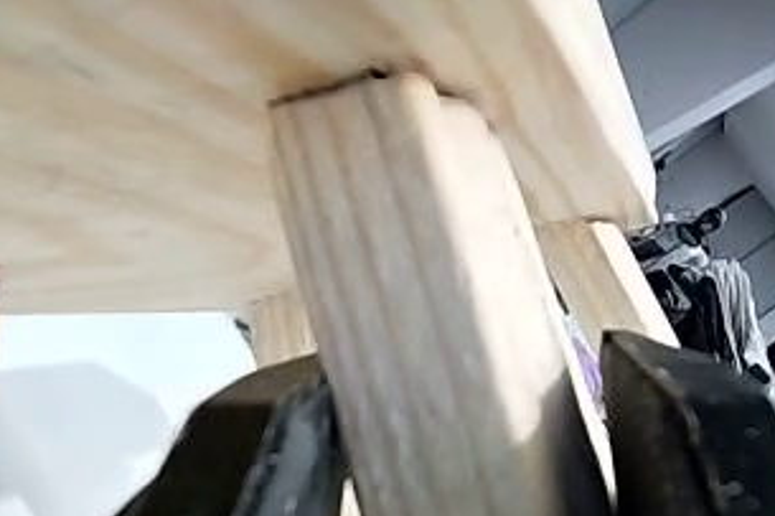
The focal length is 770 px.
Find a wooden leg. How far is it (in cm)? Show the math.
Position in the image: (425, 288)
Endpoints: (365, 509), (589, 452)
Span in the image = √((589 − 365)² + (509 − 452)²) = 231 px
Actual span ≈ 2.5 cm
Depth = focal length × actual span / span in the image = 770 × 2.5 / 231 = 8.3 cm
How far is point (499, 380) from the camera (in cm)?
7.8
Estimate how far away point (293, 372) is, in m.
0.09
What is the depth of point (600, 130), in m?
0.11
